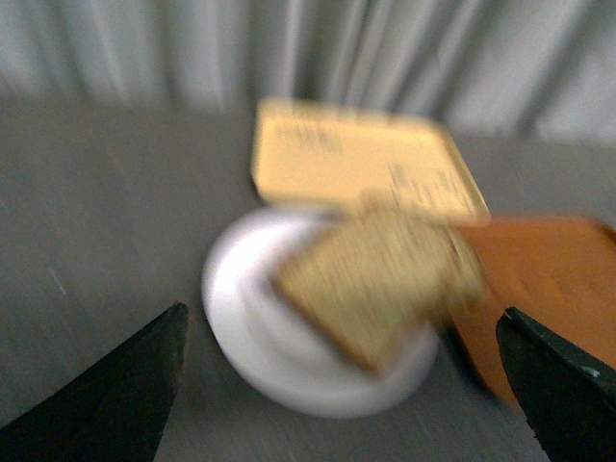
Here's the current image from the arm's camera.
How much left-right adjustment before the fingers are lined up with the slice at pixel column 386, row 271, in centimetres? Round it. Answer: right 6 centimetres
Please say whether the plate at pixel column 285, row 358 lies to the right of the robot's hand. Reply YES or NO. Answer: NO
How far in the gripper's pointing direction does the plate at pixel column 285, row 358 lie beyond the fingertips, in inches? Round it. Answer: 6 inches
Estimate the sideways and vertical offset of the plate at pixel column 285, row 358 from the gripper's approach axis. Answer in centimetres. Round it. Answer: left 3 centimetres, down 17 centimetres
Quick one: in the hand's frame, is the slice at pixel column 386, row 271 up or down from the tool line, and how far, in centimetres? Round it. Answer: down 12 centimetres
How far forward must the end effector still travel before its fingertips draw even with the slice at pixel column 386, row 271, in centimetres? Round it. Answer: 19 centimetres
